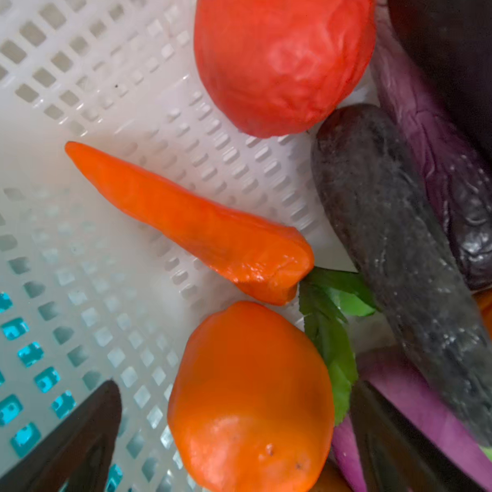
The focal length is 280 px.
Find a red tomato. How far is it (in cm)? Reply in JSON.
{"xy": [282, 55], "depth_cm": 9.6}
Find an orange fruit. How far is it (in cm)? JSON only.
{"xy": [250, 415], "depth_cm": 9.8}
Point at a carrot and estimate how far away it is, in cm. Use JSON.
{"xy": [255, 251], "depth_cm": 12.8}
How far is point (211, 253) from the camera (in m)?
0.134
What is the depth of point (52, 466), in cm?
6.1
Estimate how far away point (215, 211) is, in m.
0.135
